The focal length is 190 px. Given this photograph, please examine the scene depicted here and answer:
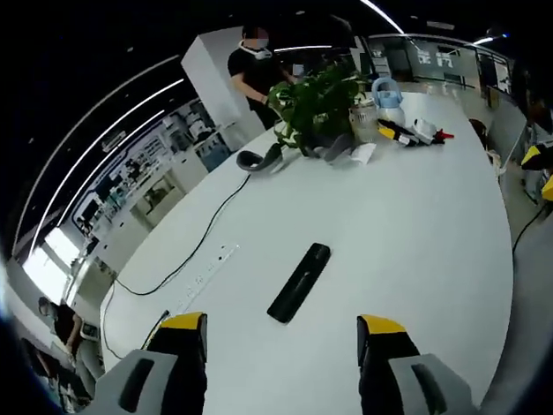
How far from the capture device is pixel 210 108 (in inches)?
91.45

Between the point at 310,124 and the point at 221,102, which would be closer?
the point at 310,124

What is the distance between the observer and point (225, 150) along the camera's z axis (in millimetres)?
2445

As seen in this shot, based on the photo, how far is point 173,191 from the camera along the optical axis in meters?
2.555

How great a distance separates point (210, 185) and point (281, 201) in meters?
0.442

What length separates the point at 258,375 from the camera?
18.8 centimetres

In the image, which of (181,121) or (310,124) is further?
(181,121)

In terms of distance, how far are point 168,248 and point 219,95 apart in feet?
7.301

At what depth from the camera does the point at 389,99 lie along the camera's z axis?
0.455m

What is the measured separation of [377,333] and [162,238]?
76.2 centimetres

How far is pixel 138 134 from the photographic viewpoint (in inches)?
118.96

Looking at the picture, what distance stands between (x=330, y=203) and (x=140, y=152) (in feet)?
14.118

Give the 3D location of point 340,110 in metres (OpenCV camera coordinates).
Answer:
(0.187, -0.295, 0.486)

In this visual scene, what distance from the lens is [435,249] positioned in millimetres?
213

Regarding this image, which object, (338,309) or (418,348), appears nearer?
(418,348)

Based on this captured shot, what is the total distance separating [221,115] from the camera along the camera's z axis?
232.9 cm

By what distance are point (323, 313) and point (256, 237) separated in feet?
0.747

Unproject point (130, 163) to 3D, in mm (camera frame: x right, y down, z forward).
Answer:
(-3143, -1008, 3015)

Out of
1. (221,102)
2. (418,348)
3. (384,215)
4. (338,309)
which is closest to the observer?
(418,348)

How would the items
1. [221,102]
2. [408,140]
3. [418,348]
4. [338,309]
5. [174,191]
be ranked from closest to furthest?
1. [418,348]
2. [338,309]
3. [408,140]
4. [221,102]
5. [174,191]

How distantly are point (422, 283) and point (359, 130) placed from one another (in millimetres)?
509

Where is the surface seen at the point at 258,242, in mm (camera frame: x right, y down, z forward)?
(-38, 75, 397)

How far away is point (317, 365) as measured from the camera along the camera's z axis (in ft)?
0.573
